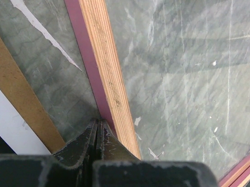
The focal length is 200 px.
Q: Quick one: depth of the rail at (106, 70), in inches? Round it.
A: 5 inches
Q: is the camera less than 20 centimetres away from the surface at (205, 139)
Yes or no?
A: No
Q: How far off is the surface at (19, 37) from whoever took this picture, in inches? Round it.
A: 4 inches
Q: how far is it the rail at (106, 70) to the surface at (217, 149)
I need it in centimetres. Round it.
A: 23 centimetres
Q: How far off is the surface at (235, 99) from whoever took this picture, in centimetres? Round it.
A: 28 centimetres
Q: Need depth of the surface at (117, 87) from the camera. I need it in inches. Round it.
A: 5 inches
